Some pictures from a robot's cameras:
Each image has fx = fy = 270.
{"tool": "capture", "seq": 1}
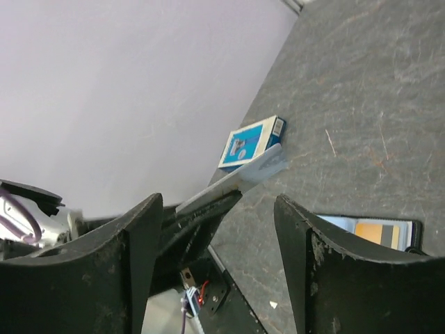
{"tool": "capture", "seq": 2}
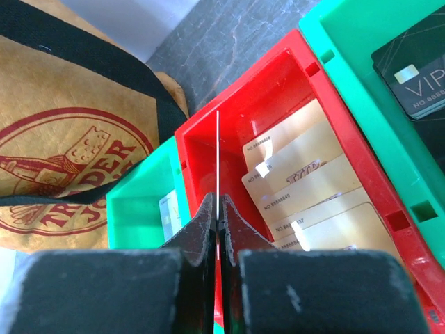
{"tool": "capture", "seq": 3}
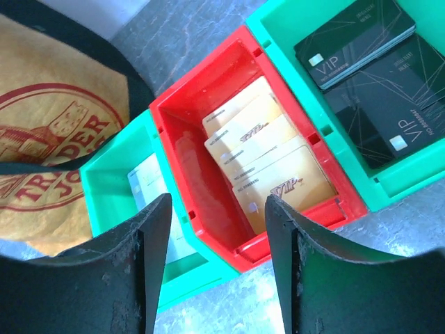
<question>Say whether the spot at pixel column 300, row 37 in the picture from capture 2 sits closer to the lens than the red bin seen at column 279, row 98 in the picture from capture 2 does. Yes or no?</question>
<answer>yes</answer>
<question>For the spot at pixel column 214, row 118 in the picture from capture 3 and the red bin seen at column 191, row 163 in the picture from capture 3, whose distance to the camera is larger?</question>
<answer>the spot at pixel column 214, row 118 in the picture from capture 3</answer>
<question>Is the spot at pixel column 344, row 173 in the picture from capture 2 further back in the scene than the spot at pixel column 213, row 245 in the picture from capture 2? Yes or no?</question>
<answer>yes</answer>
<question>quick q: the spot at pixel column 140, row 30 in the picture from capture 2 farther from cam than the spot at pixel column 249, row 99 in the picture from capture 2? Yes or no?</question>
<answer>yes</answer>
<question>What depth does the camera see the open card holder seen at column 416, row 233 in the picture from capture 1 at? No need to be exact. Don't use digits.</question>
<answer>twenty-nine centimetres</answer>
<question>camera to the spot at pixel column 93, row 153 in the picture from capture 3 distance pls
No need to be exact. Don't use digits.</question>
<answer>twenty-nine centimetres</answer>
